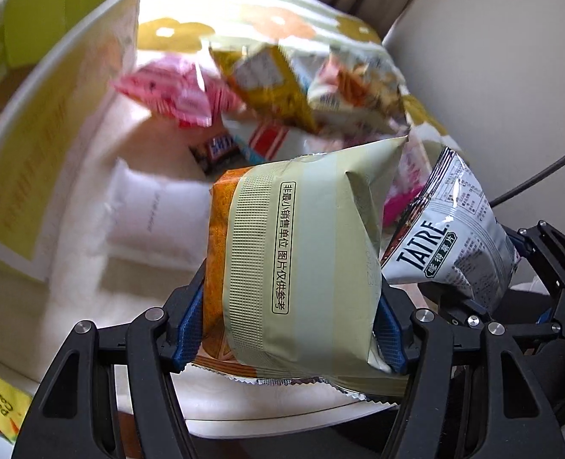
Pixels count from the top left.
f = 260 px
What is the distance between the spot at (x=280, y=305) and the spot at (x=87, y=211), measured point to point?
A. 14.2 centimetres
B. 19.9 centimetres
B.
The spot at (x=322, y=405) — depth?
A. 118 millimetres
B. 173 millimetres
B.
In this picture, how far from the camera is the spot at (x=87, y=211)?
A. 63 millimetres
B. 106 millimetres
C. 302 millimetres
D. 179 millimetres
D.
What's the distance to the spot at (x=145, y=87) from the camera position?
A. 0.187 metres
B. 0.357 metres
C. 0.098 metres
A.
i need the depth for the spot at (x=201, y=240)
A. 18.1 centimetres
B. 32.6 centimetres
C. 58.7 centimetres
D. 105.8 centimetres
A.
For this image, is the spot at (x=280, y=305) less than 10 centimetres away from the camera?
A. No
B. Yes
B.
